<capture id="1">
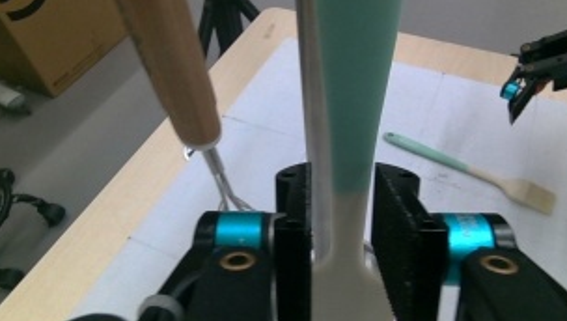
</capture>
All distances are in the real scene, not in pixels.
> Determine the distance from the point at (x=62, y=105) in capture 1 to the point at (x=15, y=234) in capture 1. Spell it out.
fifty-five centimetres
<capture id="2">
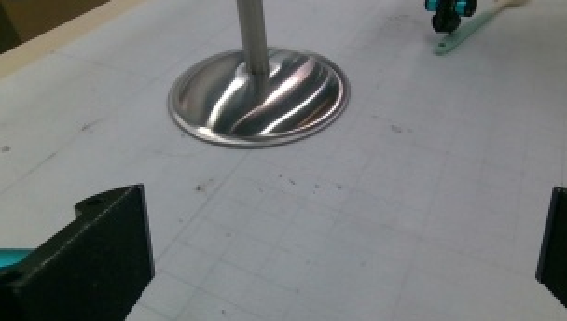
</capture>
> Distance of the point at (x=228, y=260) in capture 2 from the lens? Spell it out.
twenty-two centimetres
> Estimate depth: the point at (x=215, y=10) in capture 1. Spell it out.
one hundred forty-two centimetres
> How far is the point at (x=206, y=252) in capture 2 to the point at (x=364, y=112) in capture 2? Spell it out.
sixteen centimetres
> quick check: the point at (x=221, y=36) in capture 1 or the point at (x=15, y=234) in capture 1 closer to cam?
the point at (x=15, y=234) in capture 1
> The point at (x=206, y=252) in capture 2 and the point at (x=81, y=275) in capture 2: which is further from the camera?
the point at (x=206, y=252) in capture 2
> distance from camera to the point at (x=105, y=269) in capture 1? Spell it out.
forty-two centimetres
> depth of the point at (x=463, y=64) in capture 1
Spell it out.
sixty centimetres
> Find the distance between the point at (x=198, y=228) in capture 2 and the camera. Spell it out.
twenty-four centimetres
